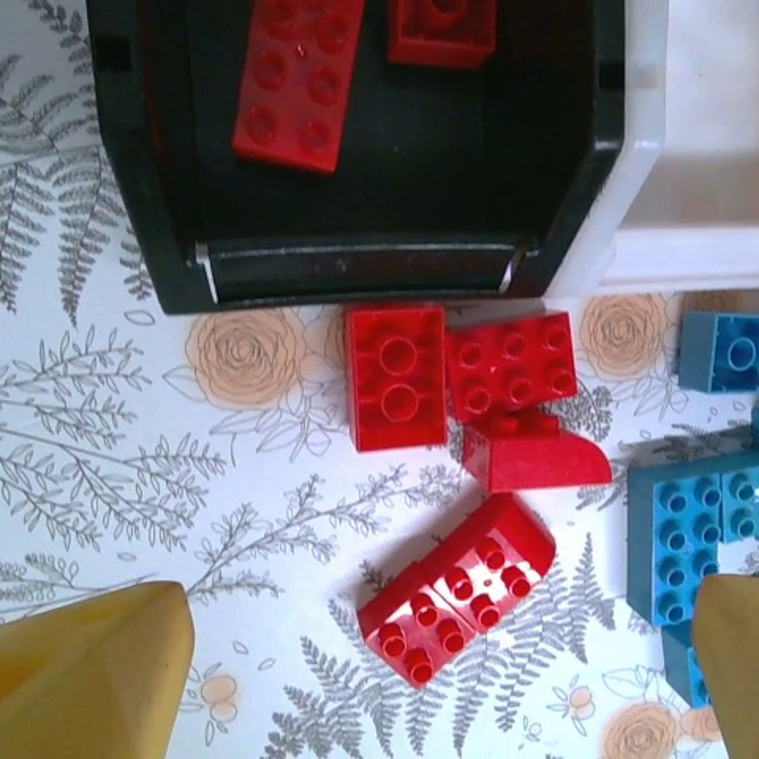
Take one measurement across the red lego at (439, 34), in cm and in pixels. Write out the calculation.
Real size ≈ 3.4 cm
Opposite edges: (389, 34), (495, 34)
Size in pixels = 495 - 389 = 106 px
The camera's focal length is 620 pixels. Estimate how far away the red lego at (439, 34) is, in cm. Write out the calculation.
Distance = focal length × real size / size in pixels = 620 × 3.4 / 106 = 19.9 cm
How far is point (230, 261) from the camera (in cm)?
16.8
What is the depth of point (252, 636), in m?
0.23
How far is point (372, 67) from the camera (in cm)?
20.6
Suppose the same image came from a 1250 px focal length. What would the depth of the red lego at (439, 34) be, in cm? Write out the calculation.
Distance = focal length × real size / size in pixels = 1250 × 3.4 / 106 = 40.1 cm
